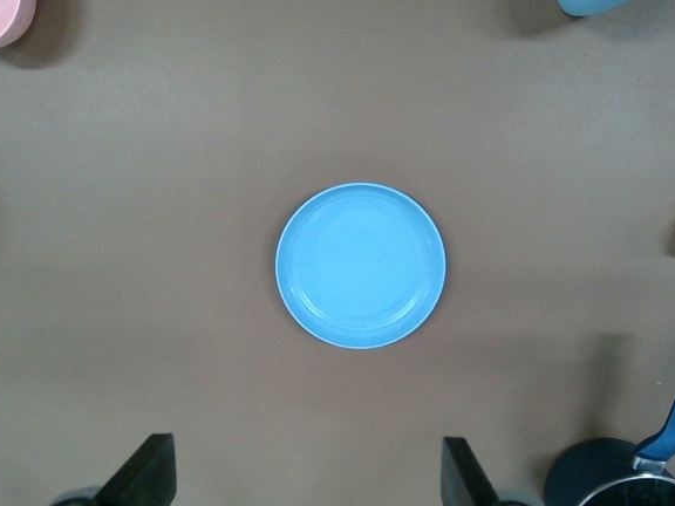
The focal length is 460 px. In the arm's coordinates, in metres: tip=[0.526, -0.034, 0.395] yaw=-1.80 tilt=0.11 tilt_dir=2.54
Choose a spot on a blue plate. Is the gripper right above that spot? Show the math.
Blue plate: at (361, 265)
Spot straight below the gripper: (343, 260)
Gap right in the image ≈ 0.022 m
Gap up in the image ≈ -0.005 m
Image right, in the arm's axes = (cos(yaw), sin(yaw)) = (cos(-1.80), sin(-1.80)) = (-0.227, -0.974)
Image up, in the arm's axes = (-sin(yaw), cos(yaw)) = (0.974, -0.227)
Move = gap right × image right + gap up × image up = 0.022 × (-0.227, -0.974) + (-0.005) × (0.974, -0.227) = (-0.010, -0.020) m
Goal = tip + move = (0.526, -0.034) + (-0.010, -0.020) = (0.516, -0.054) m
Distance to move = √((-0.010)² + (-0.020)²) = 0.022 m
Lined up (within 0.02 m)? 0.022 ≥ 0.02, so no
